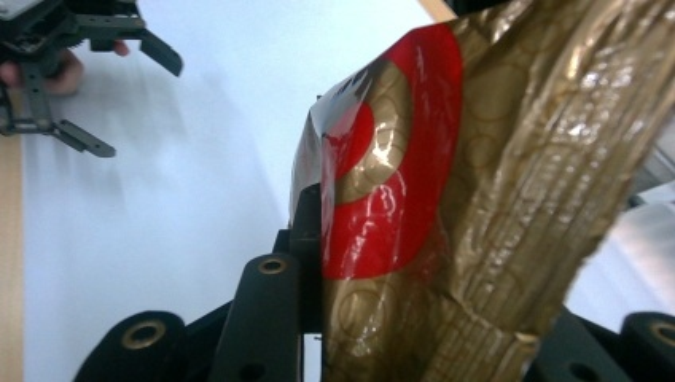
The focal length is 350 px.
Prompt: Q: distance between the spot at pixel <339, 312> and the wrapper at pixel <478, 198>, in m?
Response: 0.036

Prompt: What is the distance between the camera and the wrapper at pixel <478, 198>, in m?
Response: 0.054

Prompt: I want to know how far the spot at pixel <187, 226> is from the camera. I need it in m.
Response: 0.302

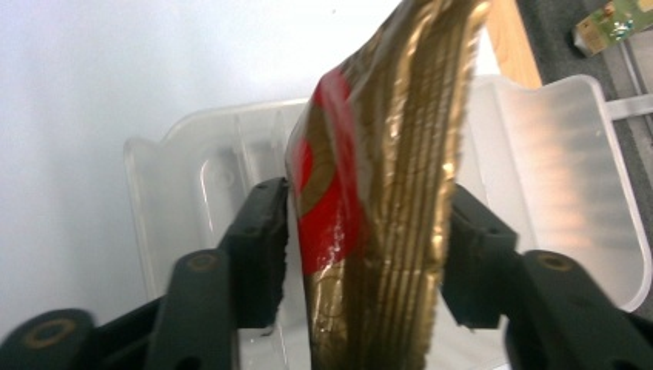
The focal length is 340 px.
Prompt: Q: distance between the spot at pixel <610, 16> and the spot at pixel <498, 191>, in m?
Response: 1.206

Prompt: What is the distance between the camera and the spot at pixel <630, 233>, in m?
Response: 0.184

Prompt: I want to know how far the spot at pixel <153, 127> is from the camera. I need it in m.
Response: 0.217

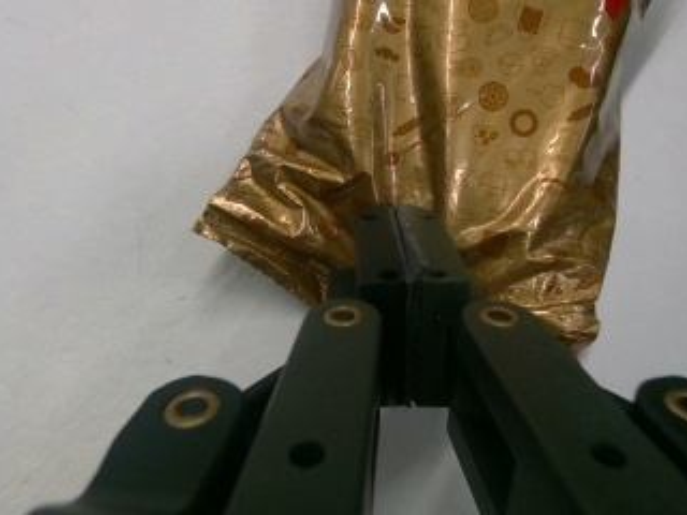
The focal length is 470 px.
Prompt: Q: distance between the bag at pixel <466, 129> and the spot at pixel <13, 359>, in m?
Response: 0.115

Prompt: What is the distance between the camera and the bag at pixel <466, 129>, in m?
Response: 0.102

Prompt: I want to know how far the spot at pixel <406, 56> is from the camera. I need it in m.
Response: 0.104

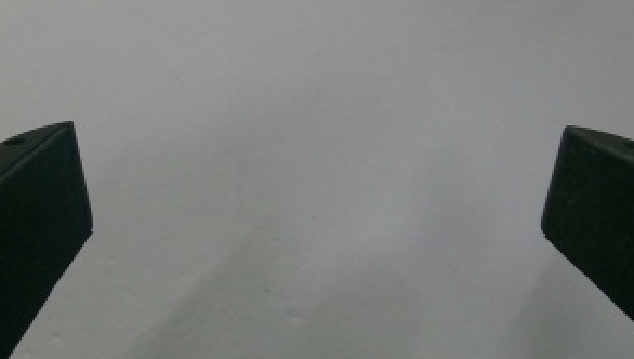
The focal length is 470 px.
Prompt: Q: distance between the bare sheet at pixel <312, 109> and the spot at pixel <505, 325>, in m?
Response: 0.088

Prompt: What is the distance between the camera and the bare sheet at pixel <312, 109>, in m?
Response: 0.164

Prompt: I want to know how far the spot at pixel <338, 249> is from the camera. I need it in m.
Response: 0.136

